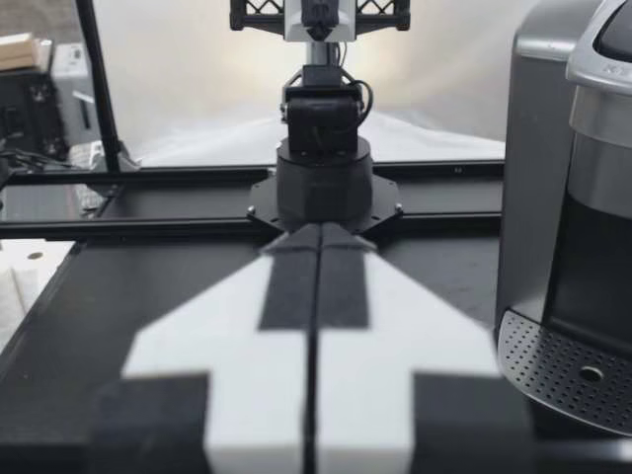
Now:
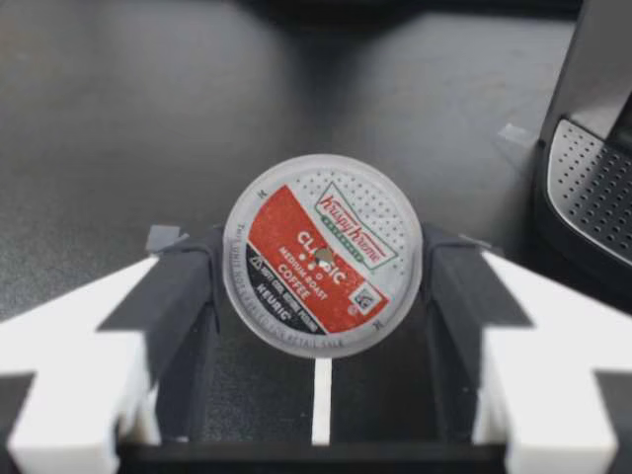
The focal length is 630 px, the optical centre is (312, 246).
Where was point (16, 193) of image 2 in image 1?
[89, 402]
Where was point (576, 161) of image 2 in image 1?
[519, 341]
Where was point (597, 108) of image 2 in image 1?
[530, 298]
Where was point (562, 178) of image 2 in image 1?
[509, 354]
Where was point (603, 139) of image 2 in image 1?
[539, 323]
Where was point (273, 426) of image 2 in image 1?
out of view
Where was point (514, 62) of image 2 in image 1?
[471, 271]
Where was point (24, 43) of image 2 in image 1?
[90, 290]
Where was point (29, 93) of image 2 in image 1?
[96, 327]
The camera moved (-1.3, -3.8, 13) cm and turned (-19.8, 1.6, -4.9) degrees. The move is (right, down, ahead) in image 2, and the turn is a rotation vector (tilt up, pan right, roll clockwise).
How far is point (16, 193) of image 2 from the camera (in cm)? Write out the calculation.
Match in image 1: (89, 402)
Lens distortion: small
With the camera's turn undone = (89, 402) rotated by (19.8, -1.6, 4.9) degrees = (70, 162)
Disparity in x = 70 - 16 = 54 px
Pixels from centre = 70 - 312 = -242 px
Depth = (focal length * move right - pixels from centre * move ahead) / disparity = (630 * (-1.3) - (-242) * 13) / 54 = (-819 - (-3146)) / 54 = 2327 / 54 = 43.1 cm
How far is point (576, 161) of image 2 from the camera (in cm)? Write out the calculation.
Match in image 1: (519, 341)
Lens distortion: small
With the camera's turn undone = (519, 341) rotated by (19.8, -1.6, 4.9) degrees = (501, 138)
Disparity in x = 501 - 576 = -75 px
Pixels from centre = 501 - 312 = 189 px
Depth = (focal length * move right - pixels from centre * move ahead) / disparity = (630 * (-1.3) - 189 * 13) / (-75) = (-819 - 2457) / (-75) = -3276 / (-75) = 43.7 cm
